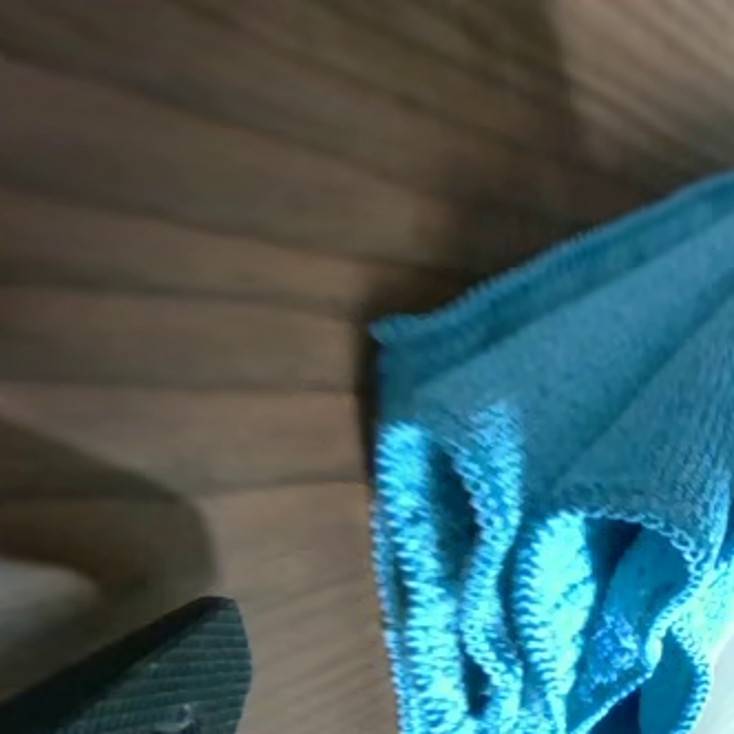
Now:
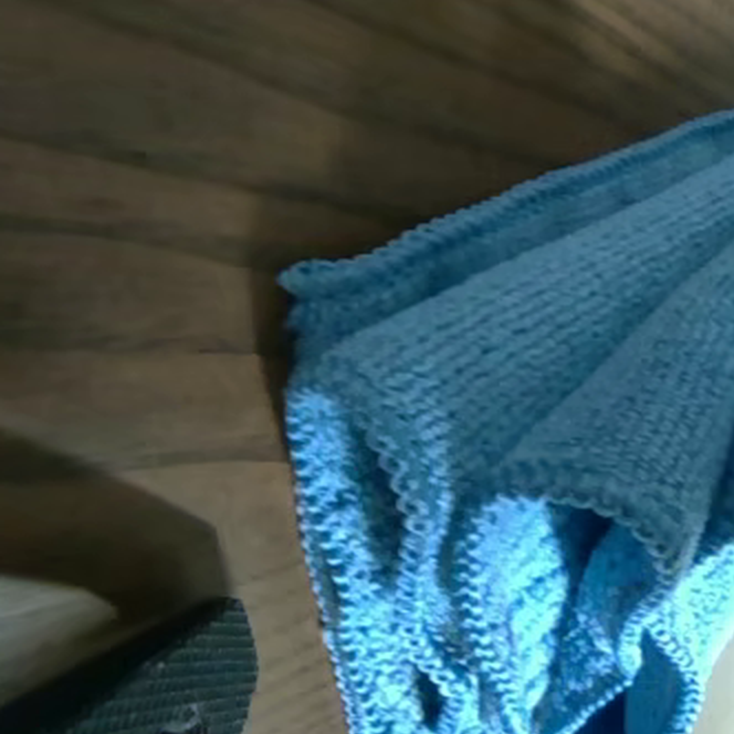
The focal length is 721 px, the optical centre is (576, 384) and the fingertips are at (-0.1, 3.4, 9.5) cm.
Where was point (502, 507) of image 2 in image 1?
[558, 522]
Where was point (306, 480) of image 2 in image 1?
[387, 500]
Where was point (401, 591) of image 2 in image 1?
[468, 592]
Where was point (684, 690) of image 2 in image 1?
[696, 682]
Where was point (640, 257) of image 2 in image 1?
[659, 310]
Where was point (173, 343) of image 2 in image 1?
[289, 386]
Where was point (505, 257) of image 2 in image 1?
[545, 310]
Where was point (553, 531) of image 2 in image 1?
[586, 544]
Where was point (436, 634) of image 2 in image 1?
[491, 631]
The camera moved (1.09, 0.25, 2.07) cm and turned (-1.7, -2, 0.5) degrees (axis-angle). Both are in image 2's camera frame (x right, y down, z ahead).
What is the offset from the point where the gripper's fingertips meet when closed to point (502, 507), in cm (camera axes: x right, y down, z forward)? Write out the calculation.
Match in image 1: (558, 522)
Lens distortion: small
Corrected for the turn = (558, 522) rotated by (1.7, 2, -0.5) degrees = (584, 500)
Disparity in x = 584 - 502 = 82 px
Pixels from centre = 584 - 576 = 8 px
Depth = (focal length × move right - pixels from centre × move ahead) / disparity = (721 × 1.09 - 8 × 2.07) / 82 = (785.89 - 16.56) / 82 = 769.33 / 82 = 9.4 cm
Right of the camera = (x - centre x) × depth / focal length = (502 - 576) × 9.4 / 721 = -1.0 cm
Down from the camera = (y - centre y) × depth / focal length = (507 - 384) × 9.4 / 721 = 1.6 cm
From the fingertips = (right, down, depth) - fingertips = (-1.0, 1.6, 9.4) - (-0.1, 3.4, 9.5) = (-0.9, -1.8, -0.1) cm
If I closed now, would that point be between the fingertips? maybe
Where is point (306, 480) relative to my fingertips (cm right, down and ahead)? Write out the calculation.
Match in image 1: (387, 500)
Lens distortion: small
Corrected for the turn = (387, 500) rotated by (1.7, 2, -0.5) degrees = (415, 479)
Disparity in x = 415 - 306 = 109 px
Pixels from centre = 415 - 576 = -161 px
Depth = (focal length × move right - pixels from centre × move ahead) / disparity = (721 × 1.09 - (-161) × 2.07) / 109 = (785.89 - (-333.27)) / 109 = 1119.16 / 109 = 10.3 cm
Right of the camera = (x - centre x) × depth / focal length = (306 - 576) × 10.3 / 721 = -3.9 cm
Down from the camera = (y - centre y) × depth / focal length = (480 - 384) × 10.3 / 721 = 1.4 cm
From the fingertips = (right, down, depth) - fingertips = (-3.9, 1.4, 10.3) - (-0.1, 3.4, 9.5) = (-3.8, -2.0, 0.8) cm
If I closed now, would that point be between the fingertips? no
